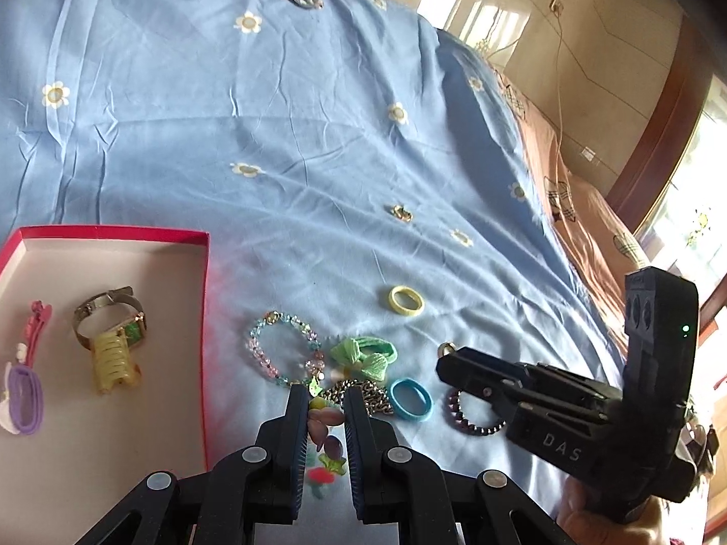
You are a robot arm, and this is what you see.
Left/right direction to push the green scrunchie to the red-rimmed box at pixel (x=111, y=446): left.
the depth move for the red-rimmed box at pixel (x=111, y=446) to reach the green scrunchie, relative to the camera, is farther
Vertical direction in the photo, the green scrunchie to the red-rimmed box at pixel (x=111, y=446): down.
